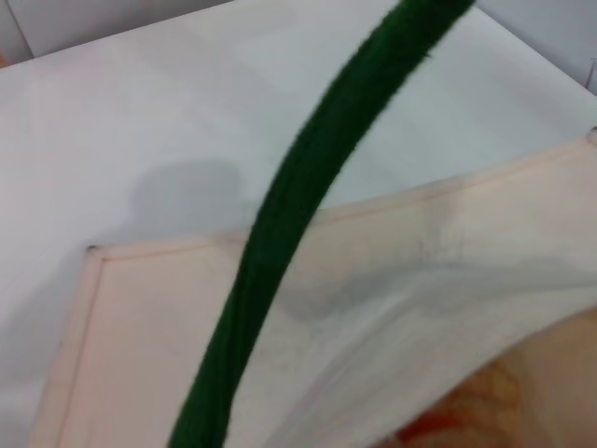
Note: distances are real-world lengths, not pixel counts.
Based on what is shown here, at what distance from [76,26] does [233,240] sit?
0.29 m

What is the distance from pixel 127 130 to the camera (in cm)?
44.3

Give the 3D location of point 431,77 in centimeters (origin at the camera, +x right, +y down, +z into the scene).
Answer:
(10.5, -12.2, 47.1)

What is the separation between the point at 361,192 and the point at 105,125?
0.21 metres

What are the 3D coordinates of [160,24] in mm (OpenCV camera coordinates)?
(-137, -191, 542)

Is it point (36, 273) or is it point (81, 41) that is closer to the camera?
point (36, 273)

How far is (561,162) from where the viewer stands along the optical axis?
15.57 inches

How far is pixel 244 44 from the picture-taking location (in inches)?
19.97

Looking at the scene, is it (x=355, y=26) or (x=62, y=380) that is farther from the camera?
(x=355, y=26)

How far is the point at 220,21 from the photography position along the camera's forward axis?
535 mm

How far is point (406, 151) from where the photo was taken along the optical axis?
0.42 metres

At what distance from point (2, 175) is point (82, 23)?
0.583 feet

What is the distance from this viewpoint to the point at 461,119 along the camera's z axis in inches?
17.14

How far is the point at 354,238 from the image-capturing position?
0.37 meters

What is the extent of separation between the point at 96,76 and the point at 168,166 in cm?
14.8

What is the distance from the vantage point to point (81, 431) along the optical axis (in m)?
0.30

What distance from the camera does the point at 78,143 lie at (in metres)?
0.44

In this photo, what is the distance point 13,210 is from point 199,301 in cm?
15.8

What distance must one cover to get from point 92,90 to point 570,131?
0.38 meters

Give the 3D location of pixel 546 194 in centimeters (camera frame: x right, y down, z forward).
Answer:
(16.0, -2.0, 37.8)

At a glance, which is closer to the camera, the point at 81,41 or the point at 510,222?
the point at 510,222
